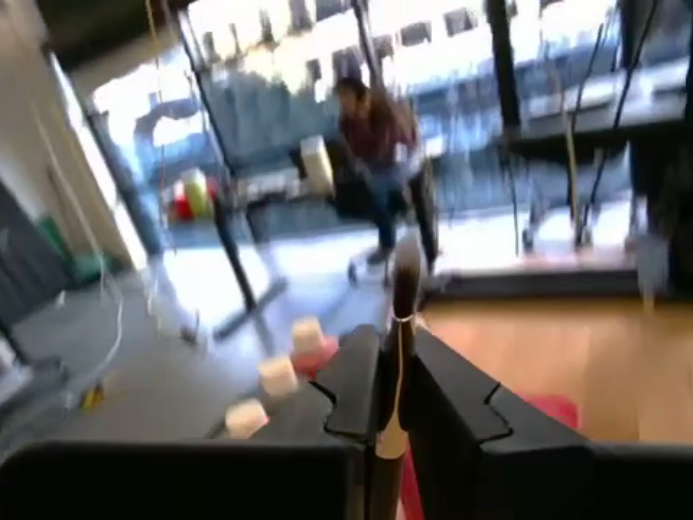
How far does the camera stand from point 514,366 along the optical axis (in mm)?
557

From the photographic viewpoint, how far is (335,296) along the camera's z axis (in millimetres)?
3000

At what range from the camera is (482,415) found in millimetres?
64

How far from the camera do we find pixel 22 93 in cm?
421.3

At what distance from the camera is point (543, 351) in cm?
56.5

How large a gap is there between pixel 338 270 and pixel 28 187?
3.146 metres

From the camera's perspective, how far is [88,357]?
122.68 inches

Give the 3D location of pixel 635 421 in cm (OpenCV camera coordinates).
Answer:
(27.0, 15.1, 43.3)

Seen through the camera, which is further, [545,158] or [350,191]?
[350,191]

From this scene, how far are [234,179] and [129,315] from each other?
1.466 metres

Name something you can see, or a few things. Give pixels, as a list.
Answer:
- thin dark paintbrush [386,379]

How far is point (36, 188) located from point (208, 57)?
2.120 metres

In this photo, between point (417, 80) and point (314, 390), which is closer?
point (314, 390)

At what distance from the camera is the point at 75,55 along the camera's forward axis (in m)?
4.251

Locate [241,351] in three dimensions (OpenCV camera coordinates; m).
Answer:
(-0.596, 0.522, 2.647)

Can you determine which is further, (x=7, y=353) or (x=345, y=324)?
(x=7, y=353)

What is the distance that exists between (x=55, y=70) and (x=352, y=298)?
378.1 cm

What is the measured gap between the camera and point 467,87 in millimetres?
3226
